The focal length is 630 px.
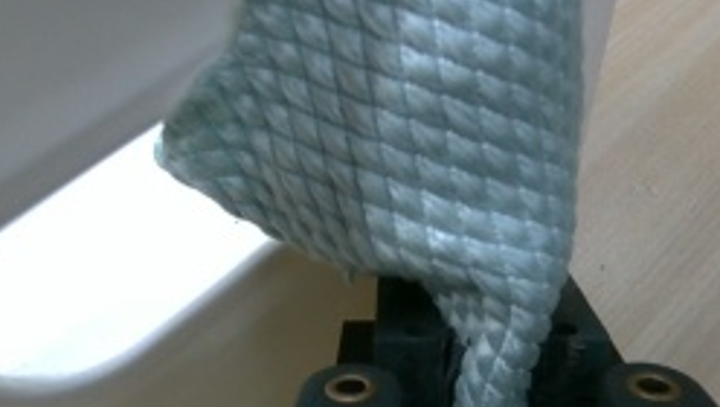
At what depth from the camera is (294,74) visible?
0.077 m

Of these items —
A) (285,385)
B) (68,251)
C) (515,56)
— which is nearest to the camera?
(515,56)

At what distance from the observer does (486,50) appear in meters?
0.072

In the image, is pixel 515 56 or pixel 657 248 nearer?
pixel 515 56

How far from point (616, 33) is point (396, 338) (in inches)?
7.26

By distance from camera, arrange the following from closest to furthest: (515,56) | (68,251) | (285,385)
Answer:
(515,56)
(285,385)
(68,251)

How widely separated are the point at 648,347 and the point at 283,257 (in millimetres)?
103

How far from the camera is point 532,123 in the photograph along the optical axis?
7.5cm

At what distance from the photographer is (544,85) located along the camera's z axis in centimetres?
7.4

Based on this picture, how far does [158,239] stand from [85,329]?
0.032 metres

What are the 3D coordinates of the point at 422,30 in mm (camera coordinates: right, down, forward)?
(7, -19, 72)

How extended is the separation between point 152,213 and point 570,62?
0.505ft

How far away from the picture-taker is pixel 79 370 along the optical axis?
0.173m

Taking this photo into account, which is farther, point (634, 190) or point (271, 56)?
point (634, 190)

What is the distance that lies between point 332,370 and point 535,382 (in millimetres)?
26

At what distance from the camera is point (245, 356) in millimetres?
169

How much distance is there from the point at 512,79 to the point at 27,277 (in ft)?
0.562

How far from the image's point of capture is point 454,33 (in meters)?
0.071

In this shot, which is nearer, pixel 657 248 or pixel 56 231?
pixel 657 248

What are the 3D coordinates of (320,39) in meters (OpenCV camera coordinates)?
(-0.004, -0.019, 0.075)

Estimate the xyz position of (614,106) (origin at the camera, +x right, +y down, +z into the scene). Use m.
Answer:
(0.083, -0.032, 0.201)

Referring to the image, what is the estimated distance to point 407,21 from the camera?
7.2 centimetres

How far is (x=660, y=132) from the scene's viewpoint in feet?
0.628
